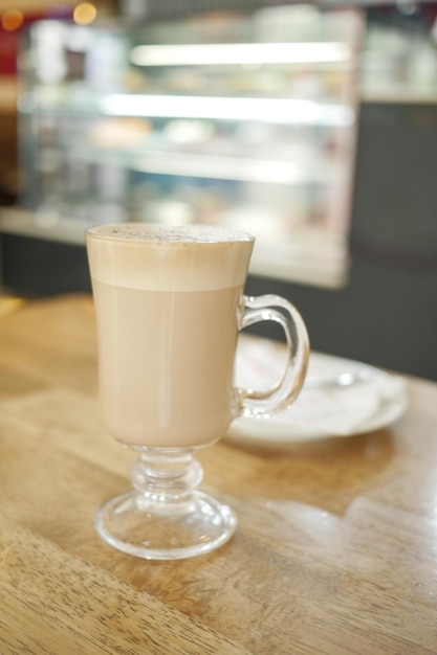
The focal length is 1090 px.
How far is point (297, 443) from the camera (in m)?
0.62
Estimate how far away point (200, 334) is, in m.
0.51
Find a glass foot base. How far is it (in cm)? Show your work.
Pixel: (165, 525)
Opposite edges: (94, 523), (236, 525)
Apparent size = sqrt((236 - 94)^2 + (525 - 523)^2) = 142 px
Physical size ≈ 6.8 cm
Distance from the camera = focal length * physical size / apparent size = 1090 * 6.8 / 142 = 52.2 cm
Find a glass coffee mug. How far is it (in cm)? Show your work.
Pixel: (177, 374)
Opposite edges: (171, 559), (183, 226)
Apparent size = sqrt((183 - 171)^2 + (559 - 226)^2) = 333 px
Physical size ≈ 15.7 cm
Distance from the camera = focal length * physical size / apparent size = 1090 * 15.7 / 333 = 51.4 cm
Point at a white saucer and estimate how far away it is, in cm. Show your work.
Pixel: (318, 398)
Opposite edges: (238, 383), (406, 402)
Apparent size = sqrt((406 - 238)^2 + (402 - 383)^2) = 169 px
Physical size ≈ 10.2 cm
Distance from the camera = focal length * physical size / apparent size = 1090 * 10.2 / 169 = 65.8 cm
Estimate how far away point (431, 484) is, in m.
0.58
